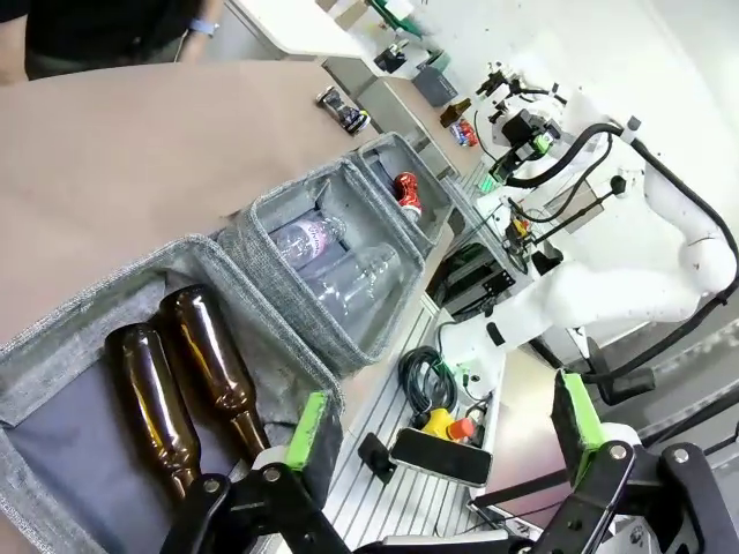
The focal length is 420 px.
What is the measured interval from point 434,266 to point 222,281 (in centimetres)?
59.0

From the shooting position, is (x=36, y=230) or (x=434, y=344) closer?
(x=36, y=230)

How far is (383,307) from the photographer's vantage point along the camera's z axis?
2.023 ft

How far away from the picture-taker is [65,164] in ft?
1.171

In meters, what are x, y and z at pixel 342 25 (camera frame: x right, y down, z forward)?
(-0.135, -1.223, 1.723)

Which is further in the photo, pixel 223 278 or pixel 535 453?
pixel 535 453

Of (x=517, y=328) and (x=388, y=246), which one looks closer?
(x=388, y=246)

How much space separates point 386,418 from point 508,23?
3.158 metres

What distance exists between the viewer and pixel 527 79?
1693mm

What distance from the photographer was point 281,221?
0.573 m

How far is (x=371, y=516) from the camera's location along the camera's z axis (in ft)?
1.991

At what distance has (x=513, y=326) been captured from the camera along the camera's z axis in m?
0.892

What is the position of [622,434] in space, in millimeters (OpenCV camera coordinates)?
(71, 43, 98)

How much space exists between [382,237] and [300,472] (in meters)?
0.588

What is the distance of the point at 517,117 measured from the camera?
69.1 cm

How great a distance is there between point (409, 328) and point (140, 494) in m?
0.753

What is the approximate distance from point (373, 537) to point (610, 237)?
10.990 ft

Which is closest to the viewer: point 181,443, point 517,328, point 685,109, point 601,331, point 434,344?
point 181,443

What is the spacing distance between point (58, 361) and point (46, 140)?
0.864 ft

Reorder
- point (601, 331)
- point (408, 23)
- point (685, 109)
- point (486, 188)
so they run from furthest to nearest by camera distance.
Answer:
point (601, 331) > point (685, 109) > point (486, 188) > point (408, 23)

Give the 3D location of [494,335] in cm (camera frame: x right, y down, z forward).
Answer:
(28.0, 11.7, 91.2)

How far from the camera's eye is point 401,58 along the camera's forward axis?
5.969ft

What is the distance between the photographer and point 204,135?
0.553 metres
